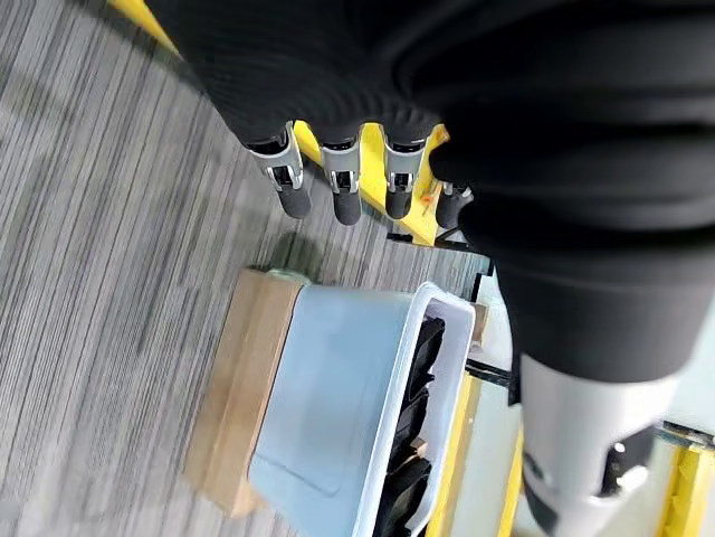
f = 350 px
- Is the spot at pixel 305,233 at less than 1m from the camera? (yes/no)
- Yes.
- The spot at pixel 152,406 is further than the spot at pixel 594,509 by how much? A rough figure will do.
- Approximately 0.49m.
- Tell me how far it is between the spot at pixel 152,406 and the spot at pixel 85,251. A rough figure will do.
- I'd say 0.27m.
